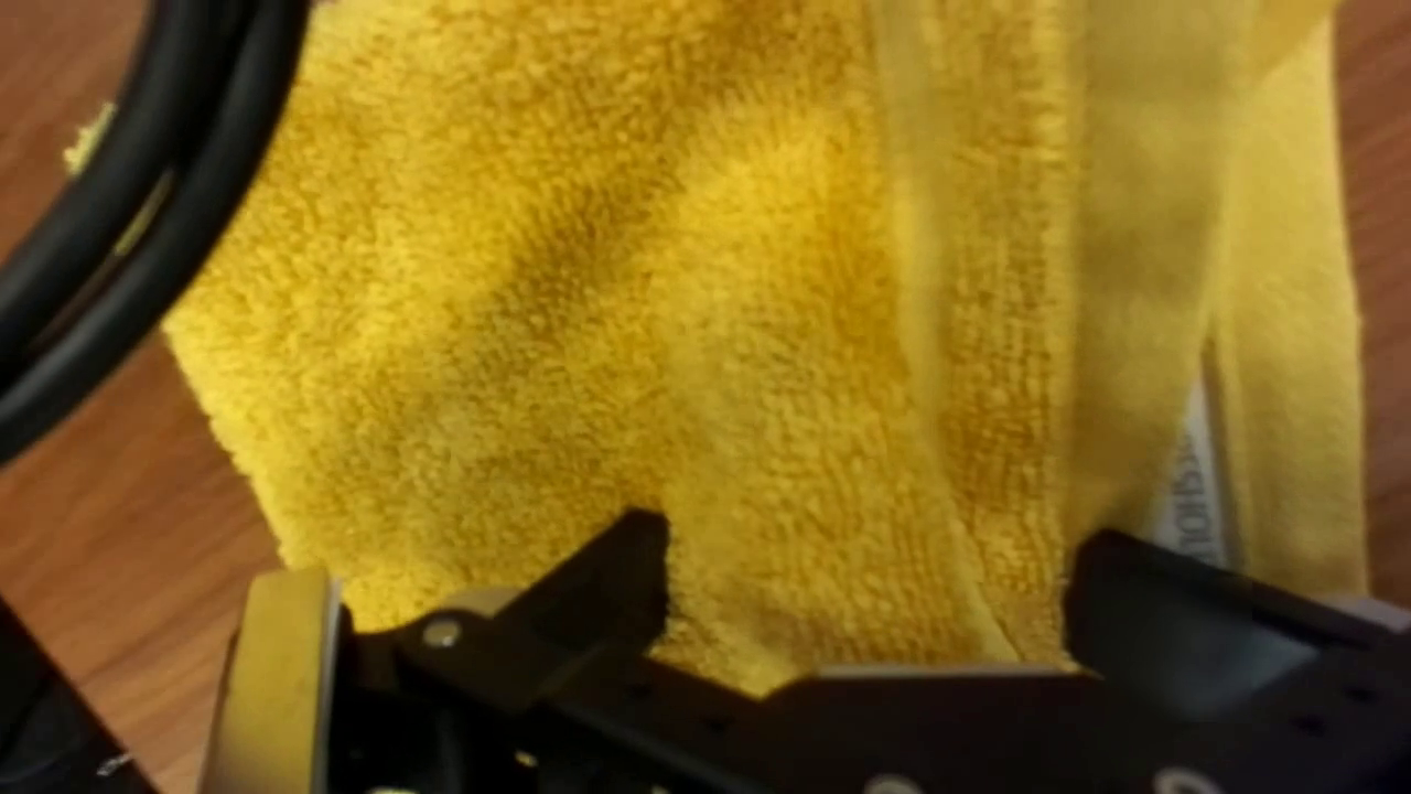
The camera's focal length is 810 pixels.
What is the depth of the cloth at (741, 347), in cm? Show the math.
Real span: about 20.0 cm
Endpoints: (170, 347), (1359, 347)
Span in pixels = 1359 - 170 = 1189 px
Distance from the camera = focal length * real span / span in pixels = 810 * 20.0 / 1189 = 13.6 cm
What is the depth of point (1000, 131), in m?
0.120
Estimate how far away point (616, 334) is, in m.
0.141
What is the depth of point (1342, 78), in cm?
11.9
